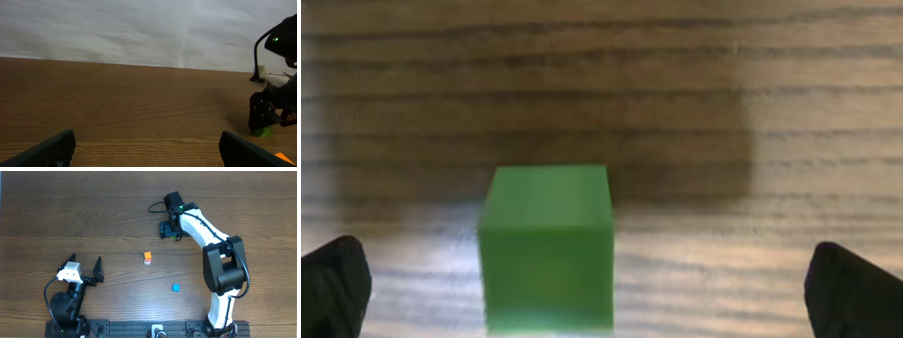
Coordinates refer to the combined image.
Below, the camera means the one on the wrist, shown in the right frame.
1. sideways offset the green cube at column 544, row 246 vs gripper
0.3 inches to the left
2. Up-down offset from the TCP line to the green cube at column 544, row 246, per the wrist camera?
0.3 inches up
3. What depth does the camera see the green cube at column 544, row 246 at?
3.7 inches
